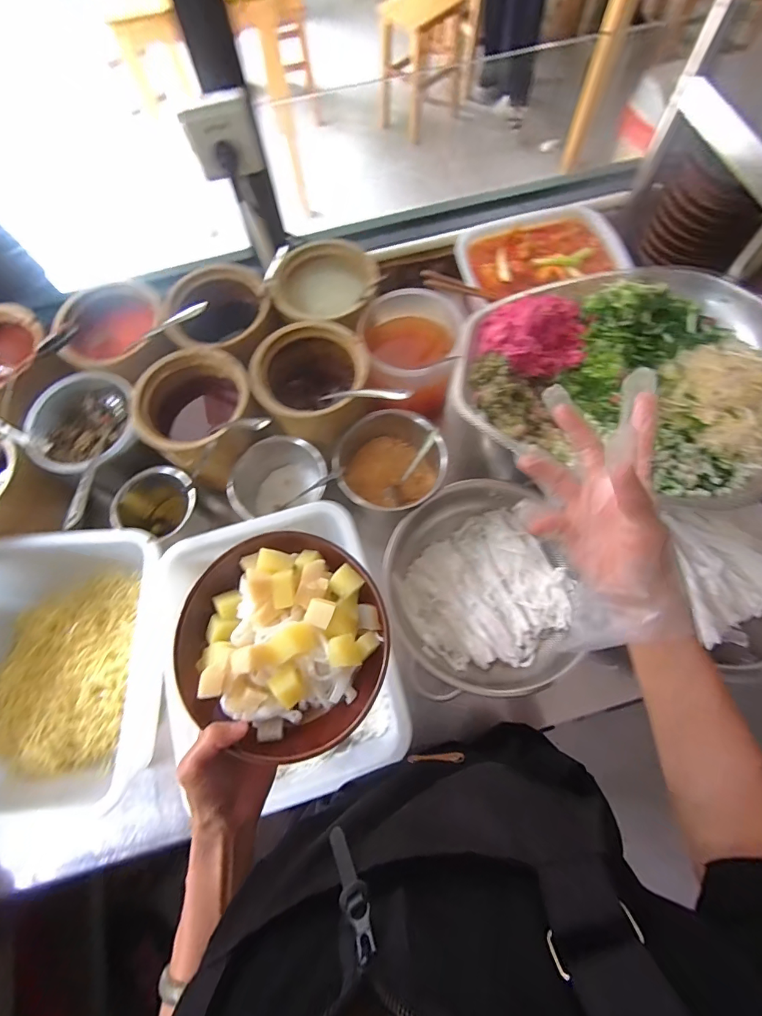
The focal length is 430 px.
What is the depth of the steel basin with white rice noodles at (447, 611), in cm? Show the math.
Edges: (441, 490), (535, 693)
True size ≈ 30.9 cm
Apparent size = √((535 - 441)² + (693 - 490)²) = 224 px
Distance = focal length × true size / apparent size = 430 × 30.9 / 224 = 59.3 cm
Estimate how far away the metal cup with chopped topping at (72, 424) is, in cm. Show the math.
Edges: (22, 430), (133, 430)
True size ≈ 16.3 cm
Apparent size = 133 - 22 = 111 px
Distance = focal length × true size / apparent size = 430 × 16.3 / 111 = 63.1 cm
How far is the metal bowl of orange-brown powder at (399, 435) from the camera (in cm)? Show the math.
Edges: (331, 461), (448, 461)
True size ≈ 18.0 cm
Apparent size = 448 - 331 = 117 px
Distance = focal length × true size / apparent size = 430 × 18.0 / 117 = 66.2 cm
